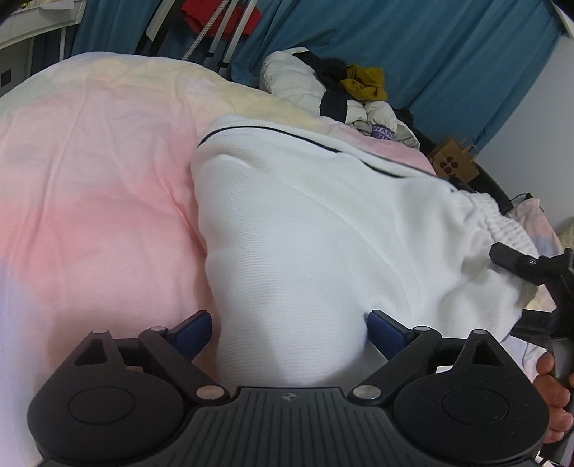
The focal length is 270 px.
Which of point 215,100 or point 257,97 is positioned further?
point 257,97

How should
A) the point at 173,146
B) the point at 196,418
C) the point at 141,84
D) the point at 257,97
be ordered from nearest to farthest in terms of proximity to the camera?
the point at 196,418 < the point at 173,146 < the point at 141,84 < the point at 257,97

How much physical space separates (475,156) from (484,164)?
129mm

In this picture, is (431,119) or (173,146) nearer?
(173,146)

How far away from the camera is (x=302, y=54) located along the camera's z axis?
112.1cm

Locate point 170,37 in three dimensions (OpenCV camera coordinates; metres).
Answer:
(-0.607, -1.086, 0.946)

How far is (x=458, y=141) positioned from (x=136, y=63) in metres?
2.15

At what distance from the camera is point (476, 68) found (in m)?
1.18

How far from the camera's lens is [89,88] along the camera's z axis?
0.820 feet

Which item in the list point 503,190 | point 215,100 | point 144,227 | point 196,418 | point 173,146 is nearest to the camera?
point 196,418

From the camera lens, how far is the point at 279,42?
112.4 cm

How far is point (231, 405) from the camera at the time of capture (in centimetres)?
5.6

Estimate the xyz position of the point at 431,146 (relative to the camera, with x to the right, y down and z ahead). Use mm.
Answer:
(1001, -740, 1622)

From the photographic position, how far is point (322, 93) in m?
1.01

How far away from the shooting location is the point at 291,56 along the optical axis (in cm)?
106.0

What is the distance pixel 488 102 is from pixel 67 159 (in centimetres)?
233.1

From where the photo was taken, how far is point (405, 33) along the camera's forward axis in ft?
3.54

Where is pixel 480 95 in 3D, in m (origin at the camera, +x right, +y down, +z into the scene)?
(1.393, -1.140, 1.343)

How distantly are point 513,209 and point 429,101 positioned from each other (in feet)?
3.03

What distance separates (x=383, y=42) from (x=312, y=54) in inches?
18.31

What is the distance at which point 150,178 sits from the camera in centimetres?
22.7

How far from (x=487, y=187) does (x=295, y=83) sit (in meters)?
1.45
